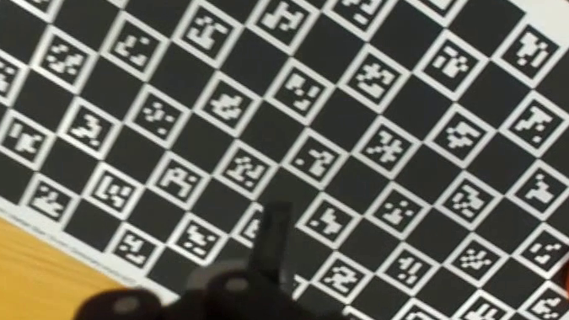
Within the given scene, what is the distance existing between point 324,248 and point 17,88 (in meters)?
0.14

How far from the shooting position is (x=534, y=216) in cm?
23.9

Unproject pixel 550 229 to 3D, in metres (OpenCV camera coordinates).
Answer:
(0.107, 0.028, 0.240)

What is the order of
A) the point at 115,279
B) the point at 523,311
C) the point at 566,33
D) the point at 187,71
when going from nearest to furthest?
the point at 566,33, the point at 187,71, the point at 523,311, the point at 115,279

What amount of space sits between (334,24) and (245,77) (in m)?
0.04

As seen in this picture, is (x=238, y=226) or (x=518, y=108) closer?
(x=518, y=108)

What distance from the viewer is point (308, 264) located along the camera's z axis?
26.3 cm

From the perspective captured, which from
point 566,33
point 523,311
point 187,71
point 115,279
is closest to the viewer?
point 566,33

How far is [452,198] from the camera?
0.24 m

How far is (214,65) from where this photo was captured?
232mm

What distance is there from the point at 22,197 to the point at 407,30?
17.2cm

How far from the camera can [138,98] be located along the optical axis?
243 millimetres

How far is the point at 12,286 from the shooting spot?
29.7cm

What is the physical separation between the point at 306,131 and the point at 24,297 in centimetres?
15.9

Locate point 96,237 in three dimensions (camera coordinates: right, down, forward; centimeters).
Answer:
(-7.9, 3.3, 27.3)

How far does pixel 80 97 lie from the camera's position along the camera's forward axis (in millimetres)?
246

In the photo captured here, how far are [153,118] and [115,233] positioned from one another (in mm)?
57

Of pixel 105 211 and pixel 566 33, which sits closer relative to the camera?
pixel 566 33

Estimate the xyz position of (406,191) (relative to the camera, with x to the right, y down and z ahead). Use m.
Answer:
(0.049, 0.013, 0.242)

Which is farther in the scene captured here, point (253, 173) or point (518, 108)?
point (253, 173)

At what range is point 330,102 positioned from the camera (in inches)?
9.12

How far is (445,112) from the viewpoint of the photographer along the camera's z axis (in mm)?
226
